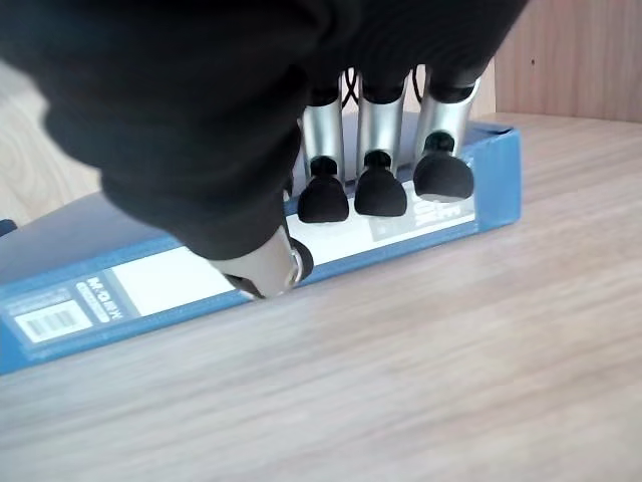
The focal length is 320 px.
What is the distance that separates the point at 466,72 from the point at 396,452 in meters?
0.10

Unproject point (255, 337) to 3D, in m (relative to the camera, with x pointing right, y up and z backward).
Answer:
(-0.022, -0.035, -0.135)

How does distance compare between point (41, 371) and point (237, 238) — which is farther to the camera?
point (41, 371)

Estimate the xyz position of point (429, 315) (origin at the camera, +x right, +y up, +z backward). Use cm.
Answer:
(4.7, -2.2, -11.9)

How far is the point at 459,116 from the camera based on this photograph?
0.11 metres

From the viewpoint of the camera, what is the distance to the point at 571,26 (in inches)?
12.28

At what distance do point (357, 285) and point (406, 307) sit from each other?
0.092ft

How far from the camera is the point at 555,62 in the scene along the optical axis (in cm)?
33.9

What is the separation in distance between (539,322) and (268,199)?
0.319 feet

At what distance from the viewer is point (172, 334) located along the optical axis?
154 mm

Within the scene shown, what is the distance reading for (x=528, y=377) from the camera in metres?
0.09

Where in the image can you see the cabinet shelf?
(450, 382)

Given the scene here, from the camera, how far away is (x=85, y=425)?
117mm

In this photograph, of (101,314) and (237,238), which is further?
(101,314)

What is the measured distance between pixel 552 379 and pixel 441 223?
0.09 metres

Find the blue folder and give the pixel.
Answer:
[191,281]

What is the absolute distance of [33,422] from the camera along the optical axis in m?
0.12

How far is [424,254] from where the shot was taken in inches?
6.15

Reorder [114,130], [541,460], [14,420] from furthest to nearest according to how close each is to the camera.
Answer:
[14,420] > [541,460] > [114,130]
